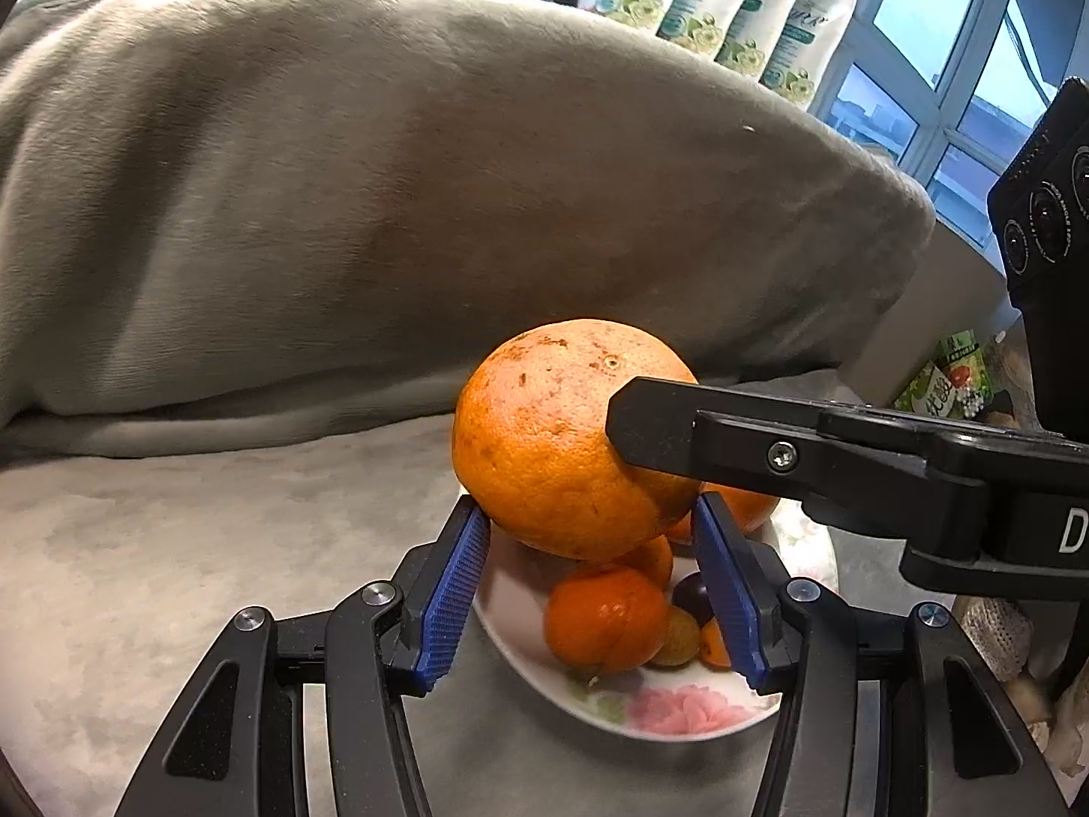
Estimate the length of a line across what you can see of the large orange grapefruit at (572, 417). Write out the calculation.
Actual size ≈ 6.3 cm
Opposite edges: (570, 321), (577, 558)
Apparent size = √((577 − 570)² + (558 − 321)²) = 237 px
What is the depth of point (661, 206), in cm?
19.6
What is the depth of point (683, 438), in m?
0.09
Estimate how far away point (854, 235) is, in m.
0.27
